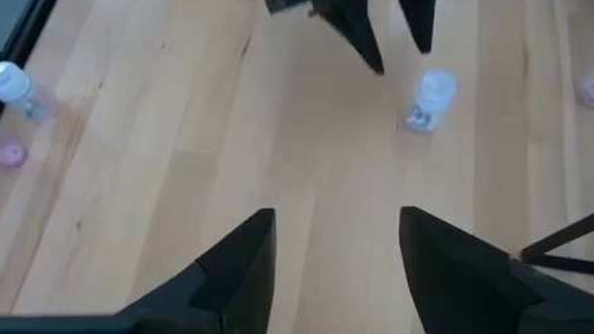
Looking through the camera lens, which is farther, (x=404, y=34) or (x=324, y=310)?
(x=404, y=34)

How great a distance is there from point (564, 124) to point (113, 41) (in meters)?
0.469

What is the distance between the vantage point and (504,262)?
0.075 metres

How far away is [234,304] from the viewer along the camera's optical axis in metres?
0.065

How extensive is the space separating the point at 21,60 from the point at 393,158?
0.404 m

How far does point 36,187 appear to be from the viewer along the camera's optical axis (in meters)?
0.382

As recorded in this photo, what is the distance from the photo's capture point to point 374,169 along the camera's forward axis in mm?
374

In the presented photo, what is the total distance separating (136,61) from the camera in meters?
0.426

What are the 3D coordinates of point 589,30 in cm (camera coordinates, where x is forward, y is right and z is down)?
(41.8, 31.0, -14.4)

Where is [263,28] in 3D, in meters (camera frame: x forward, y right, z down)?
(0.434, -0.036, -0.150)

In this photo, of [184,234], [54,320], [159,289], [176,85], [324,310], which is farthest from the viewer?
[176,85]

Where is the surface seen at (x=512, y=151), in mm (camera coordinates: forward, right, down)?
(375, 201, -14)

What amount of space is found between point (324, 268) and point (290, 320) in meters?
0.050

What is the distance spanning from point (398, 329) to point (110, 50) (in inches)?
15.53

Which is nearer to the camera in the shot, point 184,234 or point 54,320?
point 54,320

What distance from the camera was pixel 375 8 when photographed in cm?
43.8

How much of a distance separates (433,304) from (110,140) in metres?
0.378

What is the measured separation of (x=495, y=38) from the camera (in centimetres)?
41.9

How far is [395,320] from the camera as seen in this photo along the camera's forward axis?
0.329 metres

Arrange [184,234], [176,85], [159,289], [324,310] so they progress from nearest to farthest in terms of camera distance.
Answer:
[159,289], [324,310], [184,234], [176,85]

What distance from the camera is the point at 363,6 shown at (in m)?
0.311

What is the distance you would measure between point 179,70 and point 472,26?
313mm

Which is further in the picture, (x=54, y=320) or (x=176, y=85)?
(x=176, y=85)
